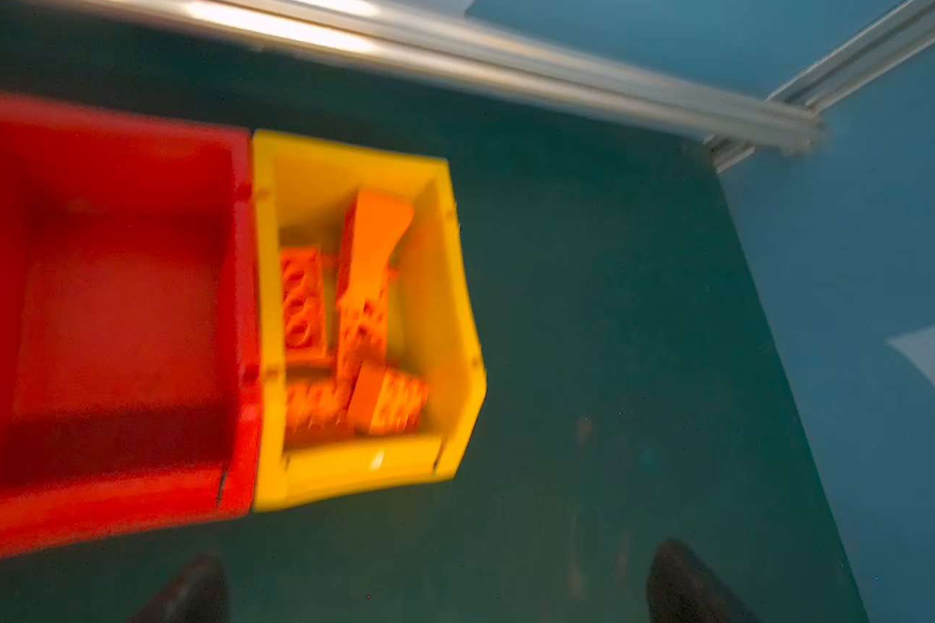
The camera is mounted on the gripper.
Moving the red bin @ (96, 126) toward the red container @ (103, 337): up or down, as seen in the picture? Down
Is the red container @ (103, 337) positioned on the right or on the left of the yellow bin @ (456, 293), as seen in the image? Left
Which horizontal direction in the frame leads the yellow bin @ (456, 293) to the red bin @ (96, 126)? Left
